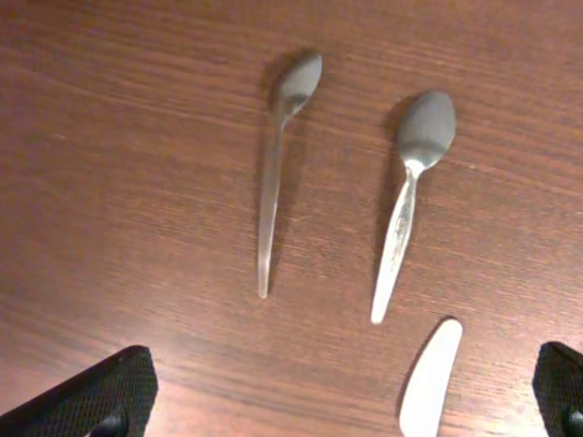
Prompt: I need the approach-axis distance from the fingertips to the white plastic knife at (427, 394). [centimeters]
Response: 9.9 cm

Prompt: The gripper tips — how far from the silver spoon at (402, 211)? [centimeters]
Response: 13.8 cm

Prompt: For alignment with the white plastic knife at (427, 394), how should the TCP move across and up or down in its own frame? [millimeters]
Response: Right 48 mm / down 124 mm

